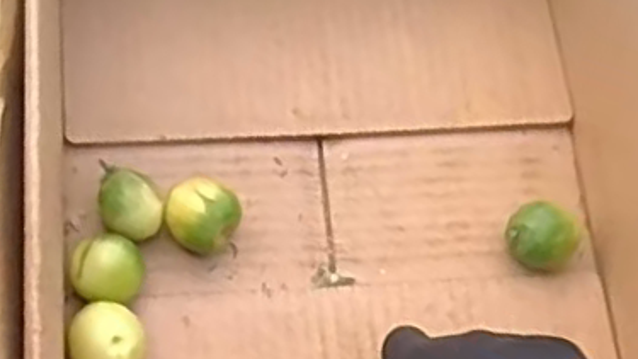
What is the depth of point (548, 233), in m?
0.459
